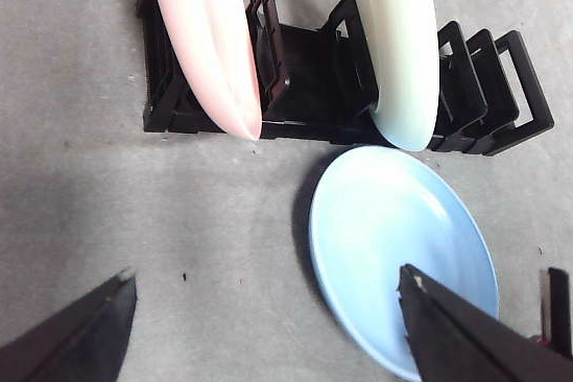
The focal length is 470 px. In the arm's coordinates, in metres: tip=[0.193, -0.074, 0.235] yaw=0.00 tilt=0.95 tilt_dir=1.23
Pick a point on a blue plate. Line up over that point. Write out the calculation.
Blue plate: pixel (401, 252)
Spot straight below the gripper: (122, 371)
Offset right in the picture ≈ 0.228 m
Offset up in the picture ≈ 0.108 m
Picture right, in the arm's axes = (cos(yaw), sin(yaw)) = (cos(0.00), sin(0.00)) = (1.000, 0.000)
Picture up, in the arm's axes = (-sin(yaw), cos(yaw)) = (0.000, 1.000)
Move = offset right × picture right + offset up × picture up = 0.228 × (1.000, 0.000) + 0.108 × (0.000, 1.000) = (0.228, 0.108) m
New position = tip + move = (0.193, -0.074) + (0.228, 0.108) = (0.421, 0.034) m
Length of the move = √(0.228² + 0.108²) = 0.252 m
Lined up to begin with (within 0.02 m)? 0.252 ≥ 0.02, so no
